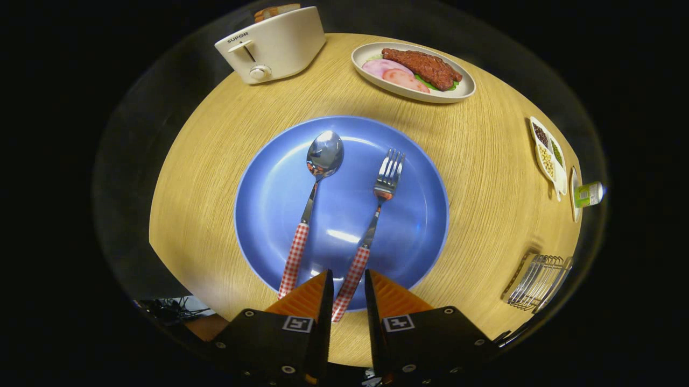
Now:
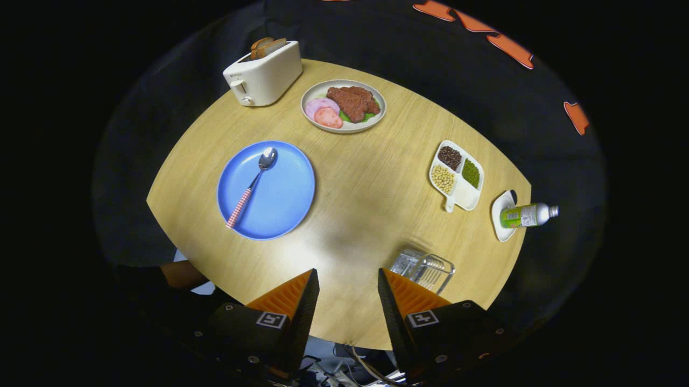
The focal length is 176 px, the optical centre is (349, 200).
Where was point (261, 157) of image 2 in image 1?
[312, 149]
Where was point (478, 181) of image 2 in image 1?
[562, 161]
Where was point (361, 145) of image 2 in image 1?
[465, 119]
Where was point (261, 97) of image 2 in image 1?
[282, 63]
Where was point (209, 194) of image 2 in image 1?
[229, 231]
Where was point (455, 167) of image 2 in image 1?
[548, 147]
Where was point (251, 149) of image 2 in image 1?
[288, 139]
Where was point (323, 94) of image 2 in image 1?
[378, 57]
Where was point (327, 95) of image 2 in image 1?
[385, 57]
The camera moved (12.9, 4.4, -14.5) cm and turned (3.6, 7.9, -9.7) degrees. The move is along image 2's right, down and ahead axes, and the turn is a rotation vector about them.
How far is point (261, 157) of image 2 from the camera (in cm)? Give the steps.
In image 1: (312, 149)
Lens distortion: too large to triangulate
Depth by eye ≈ 31.5 cm
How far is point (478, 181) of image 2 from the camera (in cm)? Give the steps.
In image 1: (562, 161)
Lens distortion: too large to triangulate
Depth by eye ≈ 34.4 cm
